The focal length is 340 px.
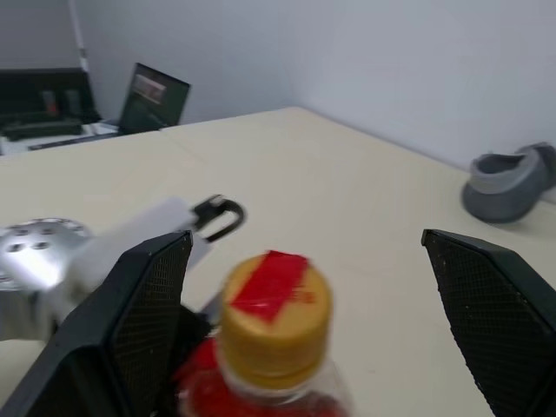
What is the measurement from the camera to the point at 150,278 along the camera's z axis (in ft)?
0.237

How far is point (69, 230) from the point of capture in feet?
0.682

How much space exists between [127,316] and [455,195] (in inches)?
22.97

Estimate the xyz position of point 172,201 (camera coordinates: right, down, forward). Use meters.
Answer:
(-0.046, -0.002, 0.158)

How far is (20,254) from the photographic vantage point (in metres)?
0.183

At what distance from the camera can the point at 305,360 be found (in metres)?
0.084

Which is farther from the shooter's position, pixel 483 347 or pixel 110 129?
pixel 110 129

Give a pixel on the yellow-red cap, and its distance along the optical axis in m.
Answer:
(278, 319), 0.083 m

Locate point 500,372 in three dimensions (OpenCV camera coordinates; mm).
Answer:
(46, 34, 69)

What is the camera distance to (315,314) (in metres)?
0.085

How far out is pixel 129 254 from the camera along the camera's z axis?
77 mm

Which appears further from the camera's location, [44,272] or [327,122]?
[327,122]

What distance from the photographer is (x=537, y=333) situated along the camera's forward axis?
60 mm

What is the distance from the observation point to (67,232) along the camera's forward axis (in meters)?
0.206

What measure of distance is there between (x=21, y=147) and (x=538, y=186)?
111.4cm

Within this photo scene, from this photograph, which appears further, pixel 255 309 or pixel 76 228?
pixel 76 228

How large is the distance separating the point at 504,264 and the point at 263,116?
0.788m

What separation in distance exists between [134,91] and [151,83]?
8.0cm
